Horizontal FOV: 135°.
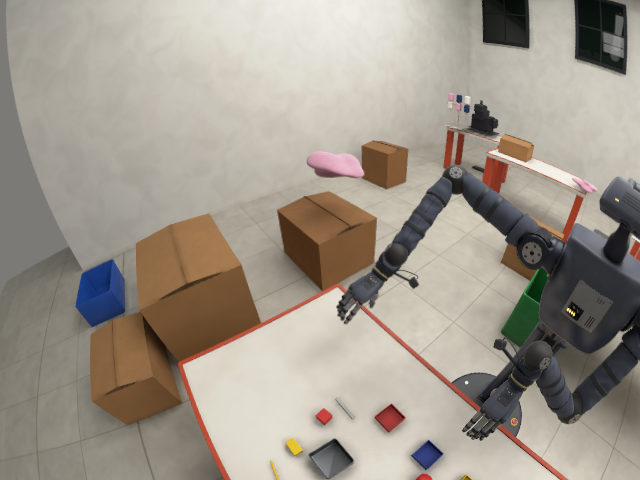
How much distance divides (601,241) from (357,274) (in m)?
2.053

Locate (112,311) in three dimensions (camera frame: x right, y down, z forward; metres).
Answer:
(-2.019, 0.696, 2.045)

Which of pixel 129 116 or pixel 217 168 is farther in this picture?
pixel 217 168

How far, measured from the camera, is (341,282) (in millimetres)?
2374

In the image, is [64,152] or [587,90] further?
[587,90]

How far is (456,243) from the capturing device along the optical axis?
2699 mm

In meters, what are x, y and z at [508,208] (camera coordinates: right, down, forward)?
(0.535, -0.089, 0.640)

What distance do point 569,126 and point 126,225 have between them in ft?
27.011

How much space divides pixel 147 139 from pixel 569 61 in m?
7.655

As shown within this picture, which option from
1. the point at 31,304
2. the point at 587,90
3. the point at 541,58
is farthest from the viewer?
the point at 541,58

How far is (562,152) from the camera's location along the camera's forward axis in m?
4.122

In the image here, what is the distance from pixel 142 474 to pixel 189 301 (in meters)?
1.251

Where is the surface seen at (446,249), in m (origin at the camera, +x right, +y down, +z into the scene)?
(1.321, 0.099, 2.631)

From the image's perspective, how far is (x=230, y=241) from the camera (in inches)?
118.86

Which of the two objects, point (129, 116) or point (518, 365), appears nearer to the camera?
point (518, 365)

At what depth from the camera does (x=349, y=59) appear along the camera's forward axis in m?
3.570

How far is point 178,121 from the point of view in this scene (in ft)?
8.986

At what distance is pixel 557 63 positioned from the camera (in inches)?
129.30

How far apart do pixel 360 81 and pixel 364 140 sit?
1.054 metres

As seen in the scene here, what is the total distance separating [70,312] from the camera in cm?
209.0

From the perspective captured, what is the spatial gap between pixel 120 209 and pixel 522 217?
3759 millimetres

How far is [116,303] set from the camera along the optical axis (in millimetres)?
2047

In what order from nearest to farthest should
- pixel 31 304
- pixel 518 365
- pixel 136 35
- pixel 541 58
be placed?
pixel 518 365 < pixel 136 35 < pixel 31 304 < pixel 541 58
